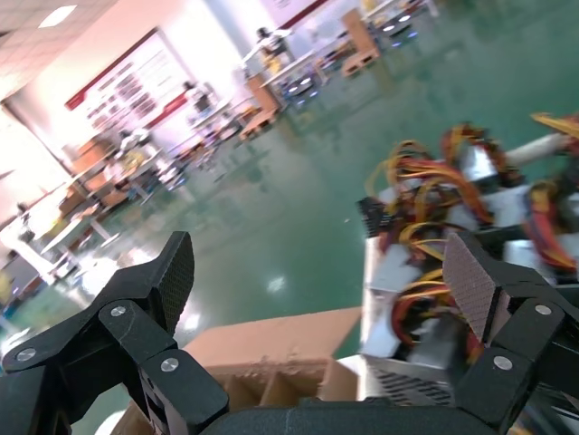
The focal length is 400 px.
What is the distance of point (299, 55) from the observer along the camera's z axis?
6994 mm

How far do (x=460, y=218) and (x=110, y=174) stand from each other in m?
8.633

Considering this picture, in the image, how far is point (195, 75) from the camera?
24.868 ft

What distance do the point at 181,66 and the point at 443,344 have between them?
8.123 m

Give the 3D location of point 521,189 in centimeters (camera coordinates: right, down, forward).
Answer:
(23.9, -2.8, 40.2)

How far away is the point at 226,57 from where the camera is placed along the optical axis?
742.7 centimetres

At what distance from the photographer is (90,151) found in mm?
8198

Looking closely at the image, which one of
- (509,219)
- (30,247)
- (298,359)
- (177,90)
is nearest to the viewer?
(509,219)

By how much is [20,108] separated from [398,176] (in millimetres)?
9501

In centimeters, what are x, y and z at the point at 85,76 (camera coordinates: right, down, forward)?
(-398.5, -274.8, 770.5)

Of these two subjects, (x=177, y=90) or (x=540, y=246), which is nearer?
(x=540, y=246)

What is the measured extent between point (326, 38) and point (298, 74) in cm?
77.8

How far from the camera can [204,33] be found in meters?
7.317

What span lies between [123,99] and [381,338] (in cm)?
854.8

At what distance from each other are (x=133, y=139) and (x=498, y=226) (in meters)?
8.468

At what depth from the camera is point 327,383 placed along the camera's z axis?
1.503ft

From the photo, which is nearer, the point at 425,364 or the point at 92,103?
the point at 425,364

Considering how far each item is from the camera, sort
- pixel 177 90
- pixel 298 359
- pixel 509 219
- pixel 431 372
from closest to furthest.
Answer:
pixel 431 372 → pixel 509 219 → pixel 298 359 → pixel 177 90

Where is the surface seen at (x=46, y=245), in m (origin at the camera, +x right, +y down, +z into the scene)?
(-4.042, 0.460, 6.543)

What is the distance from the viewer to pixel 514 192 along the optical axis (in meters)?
0.407

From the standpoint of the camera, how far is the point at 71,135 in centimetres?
807.7

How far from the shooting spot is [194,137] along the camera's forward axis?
8.024 meters
